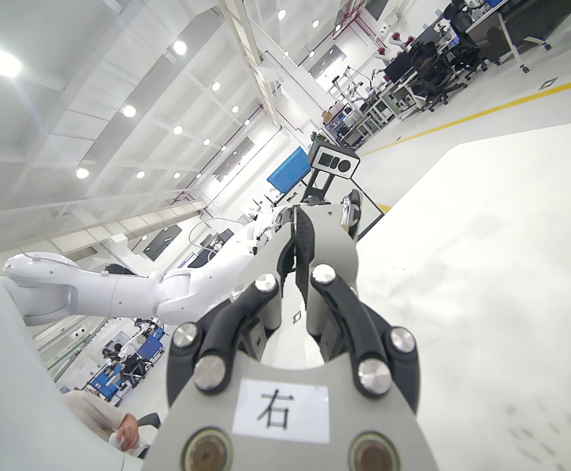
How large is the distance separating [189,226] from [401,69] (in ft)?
22.23

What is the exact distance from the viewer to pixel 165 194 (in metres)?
6.66

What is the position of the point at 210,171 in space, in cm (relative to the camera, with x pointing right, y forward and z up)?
(-237.7, 703.2, 206.3)

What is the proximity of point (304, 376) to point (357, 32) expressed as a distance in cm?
826.3

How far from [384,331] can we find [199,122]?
6785 millimetres

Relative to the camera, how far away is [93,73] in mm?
2887

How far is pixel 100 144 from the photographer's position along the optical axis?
4272 mm

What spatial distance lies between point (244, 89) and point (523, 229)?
7.13m

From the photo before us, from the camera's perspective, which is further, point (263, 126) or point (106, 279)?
point (263, 126)

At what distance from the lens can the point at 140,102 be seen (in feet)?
13.71

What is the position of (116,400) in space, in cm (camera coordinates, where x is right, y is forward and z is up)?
(-358.7, 454.5, -353.3)

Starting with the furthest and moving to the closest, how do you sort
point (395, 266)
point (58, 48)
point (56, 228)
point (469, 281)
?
point (56, 228) > point (58, 48) > point (395, 266) > point (469, 281)

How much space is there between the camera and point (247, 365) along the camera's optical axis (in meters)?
0.07

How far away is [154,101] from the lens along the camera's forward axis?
431.0 cm

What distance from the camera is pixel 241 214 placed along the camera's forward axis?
6.91 m

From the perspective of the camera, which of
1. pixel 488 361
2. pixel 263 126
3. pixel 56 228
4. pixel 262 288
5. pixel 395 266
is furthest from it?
pixel 263 126

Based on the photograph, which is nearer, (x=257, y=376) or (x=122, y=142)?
(x=257, y=376)

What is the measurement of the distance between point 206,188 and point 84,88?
438.7cm

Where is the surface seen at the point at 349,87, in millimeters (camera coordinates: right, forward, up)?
(1712, 5603, 3885)

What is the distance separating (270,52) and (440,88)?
3763 mm

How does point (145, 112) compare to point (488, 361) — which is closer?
point (488, 361)

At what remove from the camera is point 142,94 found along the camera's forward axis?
162.38 inches

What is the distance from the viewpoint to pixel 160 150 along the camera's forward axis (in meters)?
5.49
